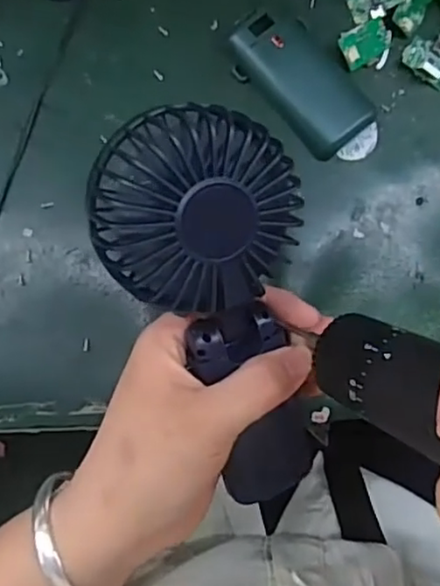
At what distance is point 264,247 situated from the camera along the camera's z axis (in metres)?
0.254

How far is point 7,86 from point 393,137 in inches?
8.77

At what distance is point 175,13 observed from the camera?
357 mm

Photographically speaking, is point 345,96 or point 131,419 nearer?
point 131,419

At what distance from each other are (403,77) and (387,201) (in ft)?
0.250

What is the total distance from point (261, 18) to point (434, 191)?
141 mm

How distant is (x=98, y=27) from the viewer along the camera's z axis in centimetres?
35.5

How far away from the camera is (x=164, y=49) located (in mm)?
356

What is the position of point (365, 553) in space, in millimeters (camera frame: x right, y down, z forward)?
(74, 132, 328)

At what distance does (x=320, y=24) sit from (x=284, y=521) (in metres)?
0.302

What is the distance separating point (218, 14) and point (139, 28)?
0.153ft

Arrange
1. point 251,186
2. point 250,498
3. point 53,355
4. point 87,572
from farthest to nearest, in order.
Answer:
point 53,355, point 250,498, point 87,572, point 251,186

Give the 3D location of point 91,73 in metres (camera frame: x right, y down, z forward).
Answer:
(-0.074, -0.126, 0.354)

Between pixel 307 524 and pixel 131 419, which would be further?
pixel 307 524

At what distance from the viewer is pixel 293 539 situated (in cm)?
33.9

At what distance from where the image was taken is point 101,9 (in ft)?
1.165

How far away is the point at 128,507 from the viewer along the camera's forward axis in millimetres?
262

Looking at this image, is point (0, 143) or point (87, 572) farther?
point (0, 143)

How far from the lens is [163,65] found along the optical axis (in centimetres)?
35.5

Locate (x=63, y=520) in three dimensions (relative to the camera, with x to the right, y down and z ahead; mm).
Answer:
(-65, 94, 273)

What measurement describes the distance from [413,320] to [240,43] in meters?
0.185

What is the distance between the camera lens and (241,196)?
0.245m

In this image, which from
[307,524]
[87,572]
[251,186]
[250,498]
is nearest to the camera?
[251,186]
